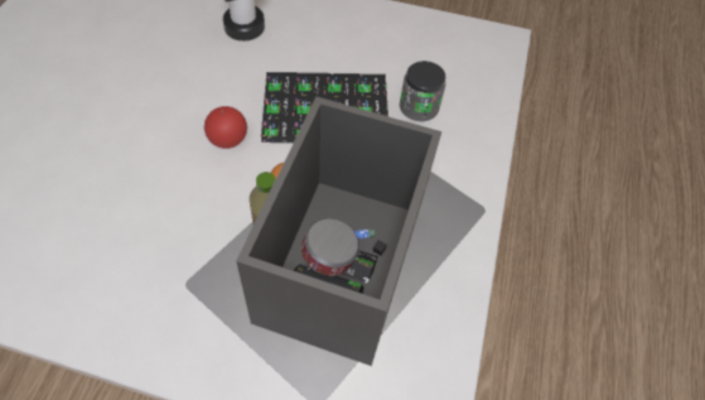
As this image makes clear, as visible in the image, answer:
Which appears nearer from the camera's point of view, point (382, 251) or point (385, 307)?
point (385, 307)

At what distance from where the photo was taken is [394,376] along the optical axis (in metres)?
0.91

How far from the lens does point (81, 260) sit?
978mm

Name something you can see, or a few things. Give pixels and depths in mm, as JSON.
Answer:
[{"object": "can", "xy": [329, 246], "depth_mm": 882}, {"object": "jar", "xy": [423, 91], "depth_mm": 1107}]

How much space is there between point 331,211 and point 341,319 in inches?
11.51

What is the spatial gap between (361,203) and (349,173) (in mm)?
68

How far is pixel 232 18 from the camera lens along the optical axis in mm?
1255

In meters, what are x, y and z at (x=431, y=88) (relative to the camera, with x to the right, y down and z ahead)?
(0.148, -0.207, 1.102)

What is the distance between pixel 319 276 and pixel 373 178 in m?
0.21

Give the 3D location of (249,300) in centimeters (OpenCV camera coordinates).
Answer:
(-15.0, 14.6, 85.5)

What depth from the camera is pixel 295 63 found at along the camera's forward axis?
4.104 ft

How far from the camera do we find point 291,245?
101.0 centimetres

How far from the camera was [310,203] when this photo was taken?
106.0 cm

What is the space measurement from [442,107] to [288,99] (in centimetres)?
31.2

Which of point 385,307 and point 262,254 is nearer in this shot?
point 385,307

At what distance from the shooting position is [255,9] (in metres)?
1.29

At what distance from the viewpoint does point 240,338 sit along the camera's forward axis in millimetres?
924
